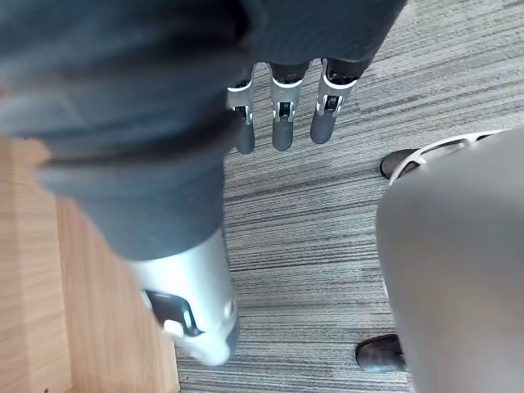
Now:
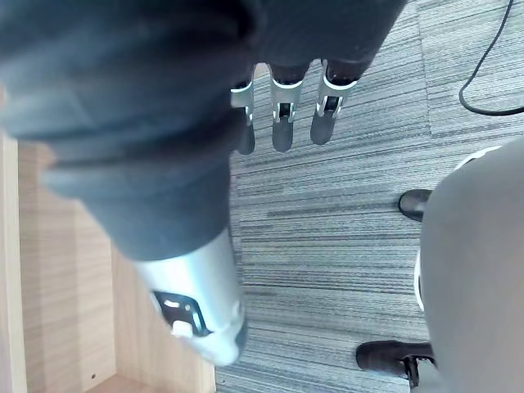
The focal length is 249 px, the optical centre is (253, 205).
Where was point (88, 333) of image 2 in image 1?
[38, 344]
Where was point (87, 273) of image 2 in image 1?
[32, 280]
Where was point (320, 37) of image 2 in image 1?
on the gripper
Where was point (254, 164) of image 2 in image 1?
hidden
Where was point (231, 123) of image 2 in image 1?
on the gripper
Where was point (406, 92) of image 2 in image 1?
hidden
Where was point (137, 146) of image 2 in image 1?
on the gripper
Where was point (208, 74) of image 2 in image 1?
on the gripper
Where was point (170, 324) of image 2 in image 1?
on the gripper
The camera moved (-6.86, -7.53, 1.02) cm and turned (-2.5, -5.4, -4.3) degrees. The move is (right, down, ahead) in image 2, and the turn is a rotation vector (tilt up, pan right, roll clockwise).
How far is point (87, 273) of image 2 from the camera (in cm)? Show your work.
In image 1: (32, 280)
Lens distortion: small
With the camera's turn undone = (32, 280) rotated by (2.5, 5.4, 4.3) degrees = (69, 249)
Disparity in y = 249 - 273 = -24 px
Pixels from centre = 249 - 205 = 44 px
Depth = (focal length * move down - pixels from centre * move ahead) / disparity = (249 * (-7.53) - 44 * 1.02) / (-24) = (-1874.97 - 44.88) / (-24) = -1919.85 / (-24) = 80.0 cm
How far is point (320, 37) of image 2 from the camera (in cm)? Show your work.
In image 1: it moves with the camera, so can't triangulate
Estimated depth: about 7.0 cm
